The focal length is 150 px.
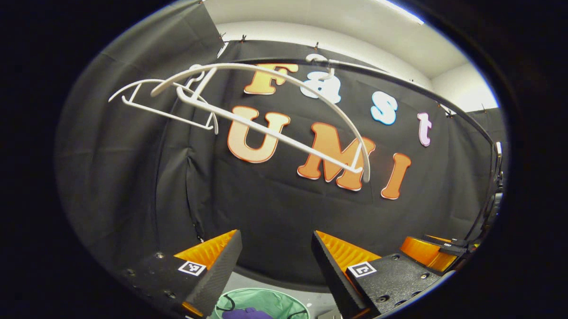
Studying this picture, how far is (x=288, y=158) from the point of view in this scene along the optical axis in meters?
0.755

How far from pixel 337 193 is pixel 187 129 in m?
0.969

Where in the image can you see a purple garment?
(246,316)

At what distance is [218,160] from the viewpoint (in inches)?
32.91

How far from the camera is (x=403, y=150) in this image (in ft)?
2.104

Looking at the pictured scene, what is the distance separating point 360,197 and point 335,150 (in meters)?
0.310

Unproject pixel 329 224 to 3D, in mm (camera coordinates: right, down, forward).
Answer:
(240, 387, 707)

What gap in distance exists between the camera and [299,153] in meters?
0.745

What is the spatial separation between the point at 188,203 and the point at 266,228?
553 mm

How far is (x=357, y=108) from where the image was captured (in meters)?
0.691

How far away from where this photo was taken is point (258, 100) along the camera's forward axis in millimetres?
780

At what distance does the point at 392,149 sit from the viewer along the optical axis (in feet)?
2.150

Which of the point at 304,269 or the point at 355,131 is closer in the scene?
the point at 355,131

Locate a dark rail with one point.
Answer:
(404, 84)

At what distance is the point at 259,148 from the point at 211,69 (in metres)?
0.643

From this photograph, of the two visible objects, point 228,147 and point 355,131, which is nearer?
point 355,131

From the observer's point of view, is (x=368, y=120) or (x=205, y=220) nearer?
(x=368, y=120)

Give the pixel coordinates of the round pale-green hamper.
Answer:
(280, 299)

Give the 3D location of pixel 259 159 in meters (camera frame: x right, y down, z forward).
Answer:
(-0.127, -0.003, 0.787)

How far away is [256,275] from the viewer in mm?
745
